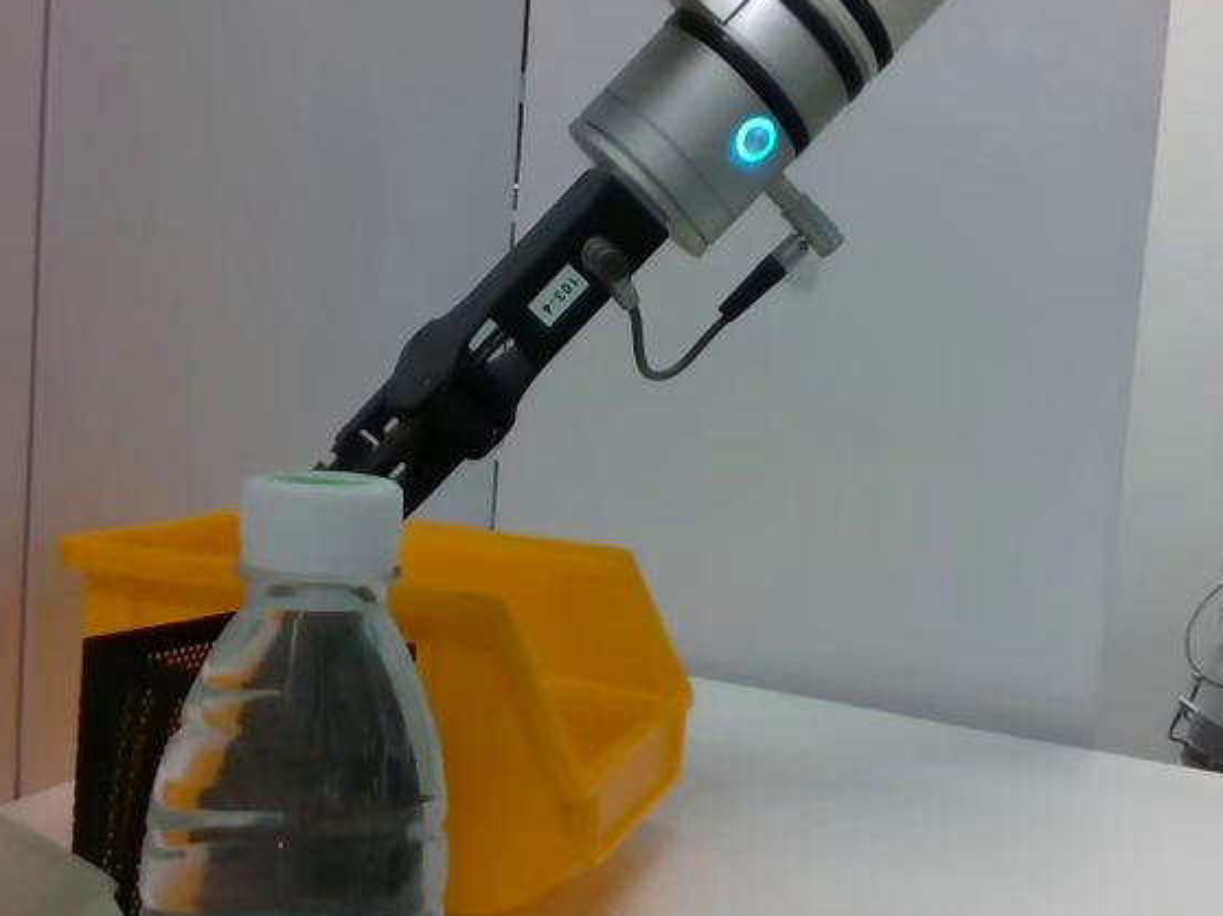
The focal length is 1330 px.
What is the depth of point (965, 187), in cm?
82.7
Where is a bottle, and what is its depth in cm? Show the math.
Position in the image: (296, 754)
Endpoints: (180, 722), (435, 722)
Apparent size = 435 - 180 = 255 px
Actual size ≈ 5.0 cm
Distance = focal length * actual size / apparent size = 1330 * 5.0 / 255 = 26.1 cm
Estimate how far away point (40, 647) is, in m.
0.58
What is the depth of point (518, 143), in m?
0.93
